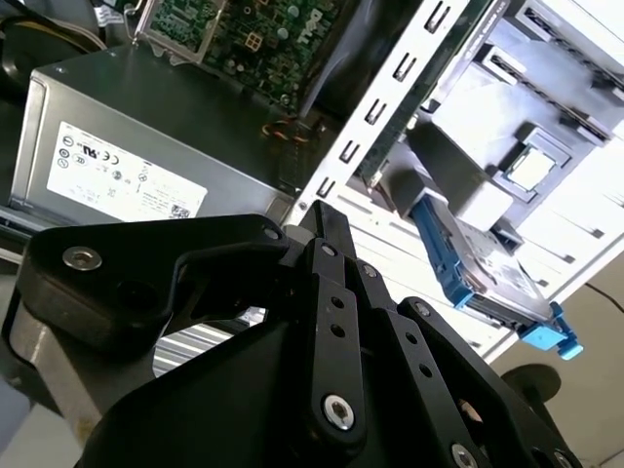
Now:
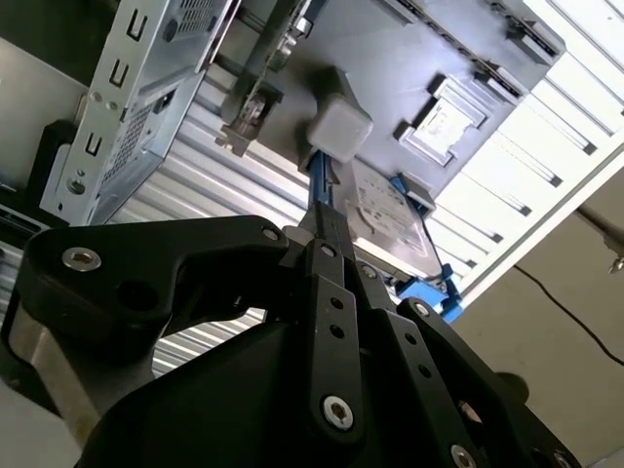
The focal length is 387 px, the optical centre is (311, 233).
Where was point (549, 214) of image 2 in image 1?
[621, 236]
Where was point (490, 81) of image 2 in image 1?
[579, 128]
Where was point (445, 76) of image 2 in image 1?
[533, 125]
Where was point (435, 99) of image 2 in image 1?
[523, 145]
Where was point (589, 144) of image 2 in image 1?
out of view
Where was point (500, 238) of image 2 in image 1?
[572, 259]
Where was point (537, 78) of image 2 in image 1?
[618, 119]
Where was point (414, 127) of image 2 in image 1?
[503, 170]
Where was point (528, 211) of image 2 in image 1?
[601, 233]
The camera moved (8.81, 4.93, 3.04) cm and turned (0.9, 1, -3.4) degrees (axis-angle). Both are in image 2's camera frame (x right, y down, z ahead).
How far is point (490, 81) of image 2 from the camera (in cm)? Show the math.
Same point in image 1: (579, 128)
Lens distortion: small
With the camera's turn undone = (579, 128) rotated by (-0.9, -1, 3.4) degrees = (574, 151)
Disparity in x = 574 − 490 = 84 px
Pixels from centre = 574 − 311 = 263 px
Depth = (focal length × move right − pixels from centre × move ahead) / disparity = (387 × 8.81 − 263 × 3.04) / 84 = (3409.47 − 799.52) / 84 = 2609.95 / 84 = 31.1 cm
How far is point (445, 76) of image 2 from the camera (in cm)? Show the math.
Same point in image 1: (533, 125)
Lens distortion: small
With the camera's turn undone = (533, 125) rotated by (-0.9, -1, 3.4) degrees = (529, 145)
Disparity in x = 529 − 445 = 84 px
Pixels from centre = 529 − 311 = 218 px
Depth = (focal length × move right − pixels from centre × move ahead) / disparity = (387 × 8.81 − 218 × 3.04) / 84 = (3409.47 − 662.72) / 84 = 2746.75 / 84 = 32.7 cm
